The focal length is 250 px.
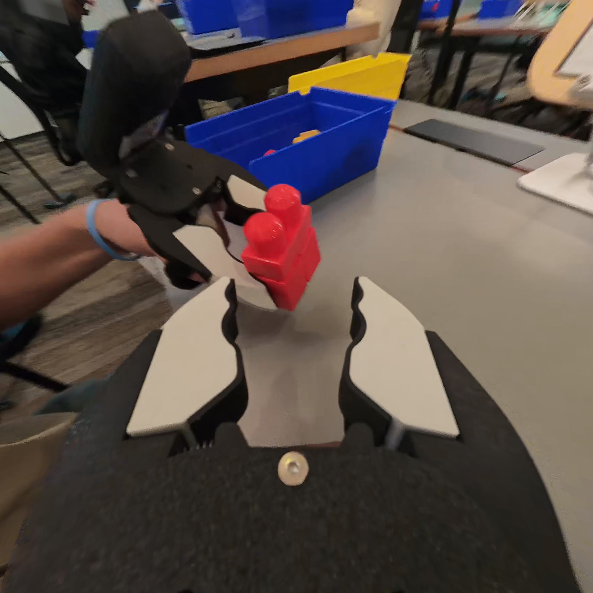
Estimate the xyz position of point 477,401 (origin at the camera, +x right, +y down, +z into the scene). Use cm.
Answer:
(4.8, 2.8, 6.6)

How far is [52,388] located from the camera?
0.704 metres

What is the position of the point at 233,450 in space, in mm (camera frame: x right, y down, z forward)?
(-13, 32, 52)

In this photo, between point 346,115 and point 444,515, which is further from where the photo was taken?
point 346,115

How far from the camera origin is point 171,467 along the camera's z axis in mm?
49

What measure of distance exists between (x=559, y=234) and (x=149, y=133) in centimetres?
46.3

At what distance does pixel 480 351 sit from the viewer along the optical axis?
232 millimetres

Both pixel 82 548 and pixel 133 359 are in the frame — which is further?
pixel 133 359

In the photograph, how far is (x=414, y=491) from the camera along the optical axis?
0.151 feet

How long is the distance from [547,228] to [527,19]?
2.583 metres

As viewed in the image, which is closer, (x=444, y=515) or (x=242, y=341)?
(x=444, y=515)

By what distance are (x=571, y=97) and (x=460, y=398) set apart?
0.444 meters

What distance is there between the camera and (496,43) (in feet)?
5.968

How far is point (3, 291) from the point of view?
0.826ft

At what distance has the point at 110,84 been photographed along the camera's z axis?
0.123 meters

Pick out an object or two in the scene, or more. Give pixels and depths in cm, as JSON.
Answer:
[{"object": "blue bin", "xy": [321, 160], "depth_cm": 37.5}, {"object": "yellow bin", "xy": [353, 75], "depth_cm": 55.8}]

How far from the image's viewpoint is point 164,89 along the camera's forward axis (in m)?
0.131

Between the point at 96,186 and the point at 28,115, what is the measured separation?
232.9 centimetres
